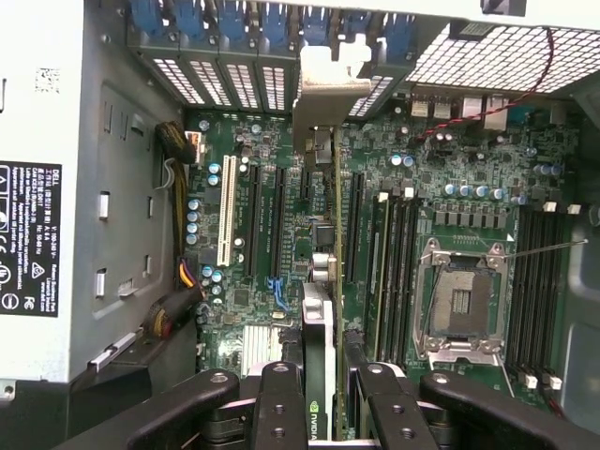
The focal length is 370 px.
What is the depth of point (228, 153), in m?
0.30
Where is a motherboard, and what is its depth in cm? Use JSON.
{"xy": [441, 203], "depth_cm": 30.5}
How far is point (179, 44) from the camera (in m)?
0.19
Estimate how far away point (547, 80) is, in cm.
24.4
